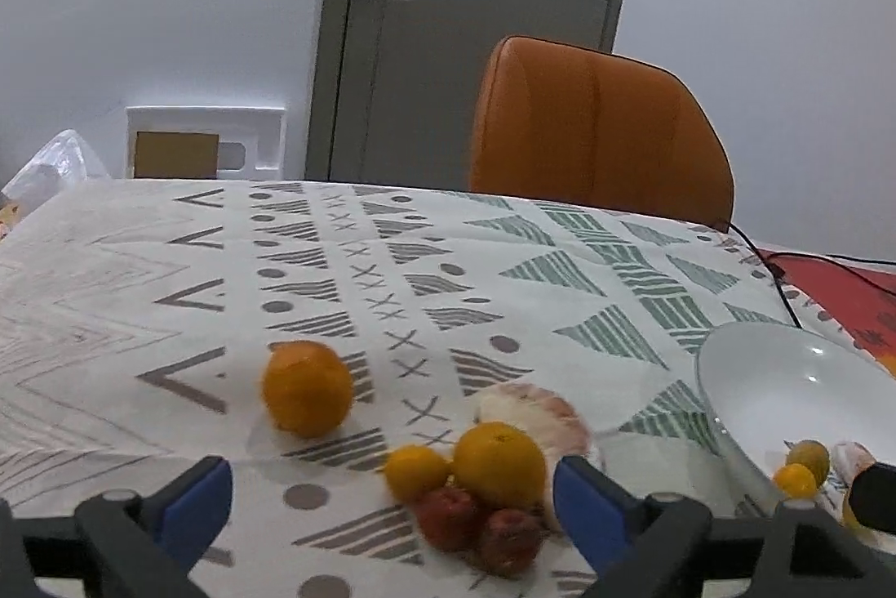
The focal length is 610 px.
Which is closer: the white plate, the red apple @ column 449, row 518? red apple
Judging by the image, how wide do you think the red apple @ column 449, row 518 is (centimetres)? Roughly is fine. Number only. 2
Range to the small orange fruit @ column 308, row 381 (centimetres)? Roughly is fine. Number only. 25
